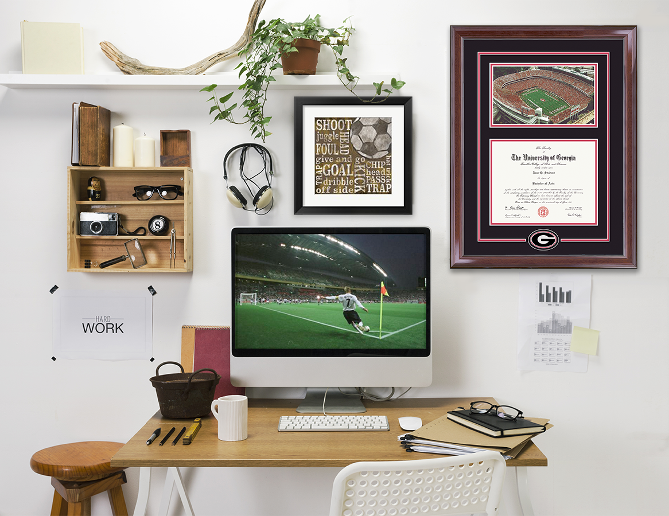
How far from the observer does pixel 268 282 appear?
166 cm

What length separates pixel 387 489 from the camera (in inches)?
43.4

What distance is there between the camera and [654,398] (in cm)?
188

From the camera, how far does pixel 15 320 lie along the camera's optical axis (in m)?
1.88

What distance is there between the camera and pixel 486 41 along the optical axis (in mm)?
1864

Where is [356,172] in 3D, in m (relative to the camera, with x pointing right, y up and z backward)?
(0.08, 0.31, -1.86)

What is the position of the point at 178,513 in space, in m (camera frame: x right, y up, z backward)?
(-0.56, -0.93, -1.87)

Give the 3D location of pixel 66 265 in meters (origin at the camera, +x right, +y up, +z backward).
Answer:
(-0.98, -0.03, -1.89)

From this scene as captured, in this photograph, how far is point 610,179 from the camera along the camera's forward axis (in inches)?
73.2

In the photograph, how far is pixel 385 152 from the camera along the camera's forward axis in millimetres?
1855

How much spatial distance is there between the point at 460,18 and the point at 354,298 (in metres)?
1.10

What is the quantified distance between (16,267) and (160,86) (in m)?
0.84

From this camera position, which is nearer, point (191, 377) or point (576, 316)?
point (191, 377)

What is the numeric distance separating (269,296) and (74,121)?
2.95 feet

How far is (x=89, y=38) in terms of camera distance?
1881 mm

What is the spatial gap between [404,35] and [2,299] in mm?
1751

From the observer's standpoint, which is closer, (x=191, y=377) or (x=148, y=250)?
(x=191, y=377)

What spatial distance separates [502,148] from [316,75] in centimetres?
71

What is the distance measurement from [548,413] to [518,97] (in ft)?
3.77

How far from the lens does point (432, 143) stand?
1883mm
